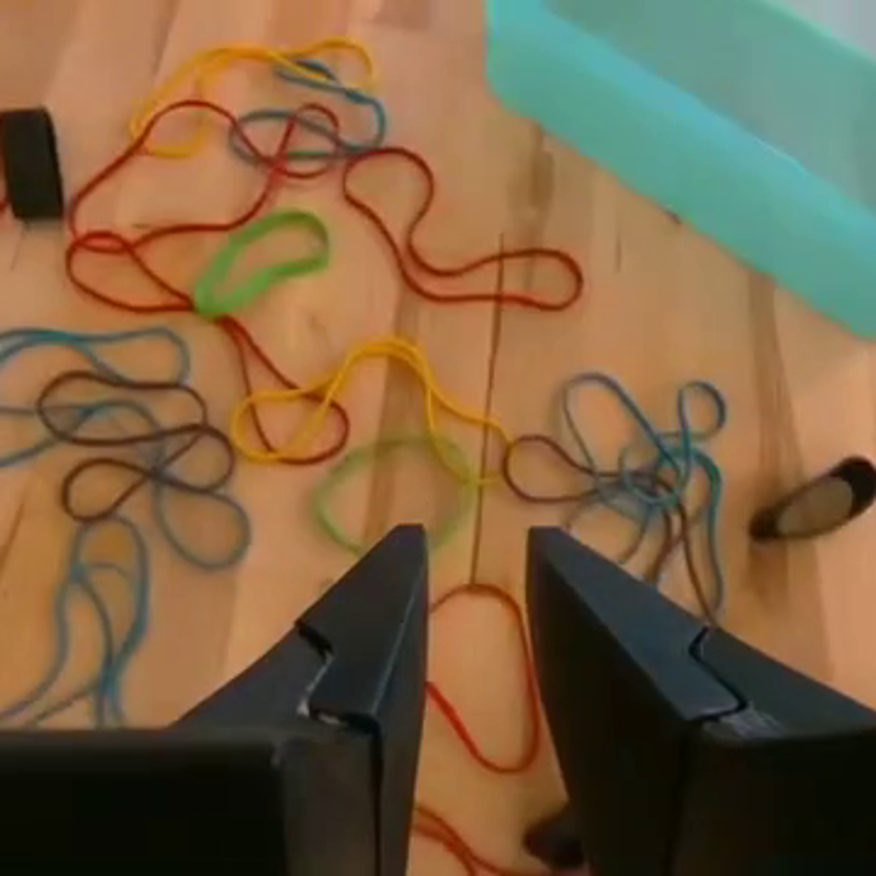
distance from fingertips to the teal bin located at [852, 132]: 16.1 inches.
